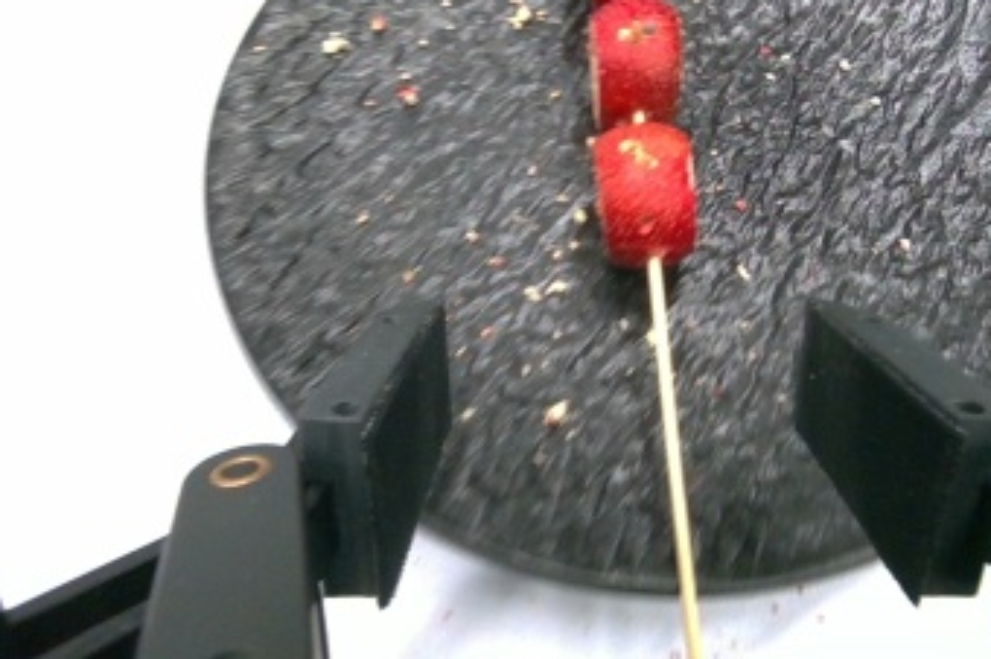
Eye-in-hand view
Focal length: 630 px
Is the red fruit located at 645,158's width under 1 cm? nope
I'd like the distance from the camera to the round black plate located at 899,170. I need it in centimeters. 15.8 cm
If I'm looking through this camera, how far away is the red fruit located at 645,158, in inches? 5.2 in
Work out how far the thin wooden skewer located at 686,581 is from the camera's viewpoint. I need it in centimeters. 10.9 cm
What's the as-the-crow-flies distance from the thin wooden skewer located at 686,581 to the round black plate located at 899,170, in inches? 4.5 in
